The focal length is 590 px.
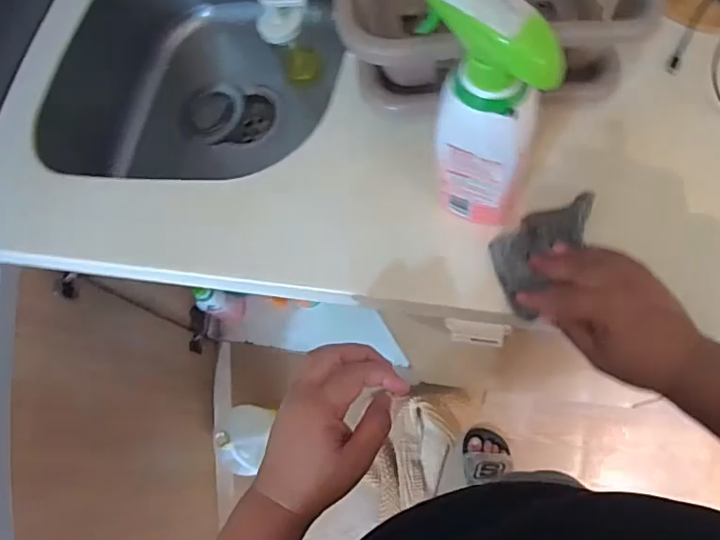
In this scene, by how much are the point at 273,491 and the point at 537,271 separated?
259 millimetres

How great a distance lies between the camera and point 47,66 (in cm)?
63.5

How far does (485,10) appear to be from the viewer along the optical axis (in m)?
0.278

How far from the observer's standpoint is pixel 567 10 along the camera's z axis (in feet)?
1.612

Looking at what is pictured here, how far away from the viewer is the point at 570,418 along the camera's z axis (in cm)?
123.2

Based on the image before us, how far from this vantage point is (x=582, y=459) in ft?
3.917

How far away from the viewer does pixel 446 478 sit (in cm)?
121.7

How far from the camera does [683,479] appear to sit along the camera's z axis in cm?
116.5

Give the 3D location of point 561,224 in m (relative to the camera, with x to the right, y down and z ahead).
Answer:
(0.166, -0.039, 0.466)

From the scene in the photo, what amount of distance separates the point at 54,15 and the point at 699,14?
2.567 ft

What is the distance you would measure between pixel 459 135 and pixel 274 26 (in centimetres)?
44.3

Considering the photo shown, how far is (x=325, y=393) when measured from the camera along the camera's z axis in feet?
1.286

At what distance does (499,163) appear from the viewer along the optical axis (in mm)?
370

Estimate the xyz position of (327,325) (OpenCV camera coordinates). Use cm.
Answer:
(-7.0, 11.8, 125.0)

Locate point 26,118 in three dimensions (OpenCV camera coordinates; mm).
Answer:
(-412, -189, 620)

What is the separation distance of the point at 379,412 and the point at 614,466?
1012mm
